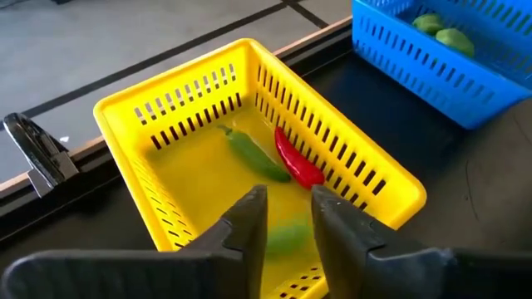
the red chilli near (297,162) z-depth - 7 inches
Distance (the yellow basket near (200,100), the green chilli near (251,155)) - 2 inches
